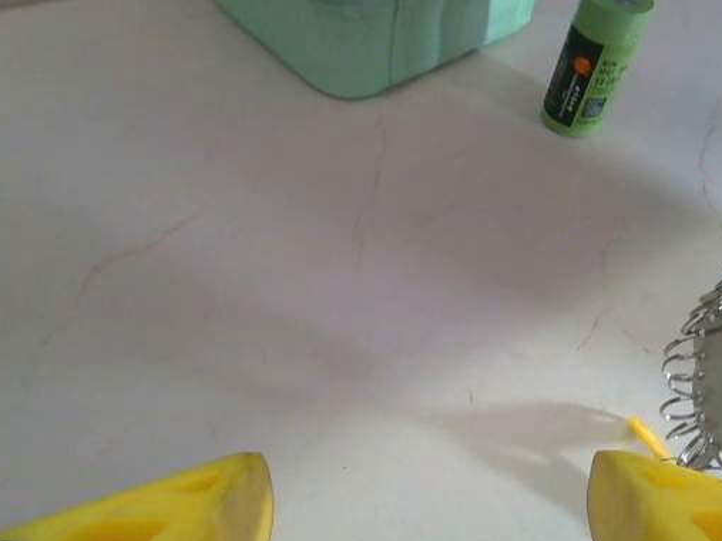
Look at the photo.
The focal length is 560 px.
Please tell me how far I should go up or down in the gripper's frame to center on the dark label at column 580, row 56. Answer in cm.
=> 3.9 centimeters up
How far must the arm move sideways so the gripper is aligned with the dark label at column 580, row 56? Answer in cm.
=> 11.0 centimeters right
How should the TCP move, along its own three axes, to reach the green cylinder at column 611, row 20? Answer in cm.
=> 12.3 centimeters right, 6.3 centimeters up, 34.0 centimeters forward
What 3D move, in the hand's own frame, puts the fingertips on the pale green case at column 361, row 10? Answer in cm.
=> 4.6 centimeters left, 6.8 centimeters up, 35.5 centimeters forward
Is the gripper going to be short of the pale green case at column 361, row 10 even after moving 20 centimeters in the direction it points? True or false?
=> true
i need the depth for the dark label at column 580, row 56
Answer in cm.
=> ~39.8 centimeters
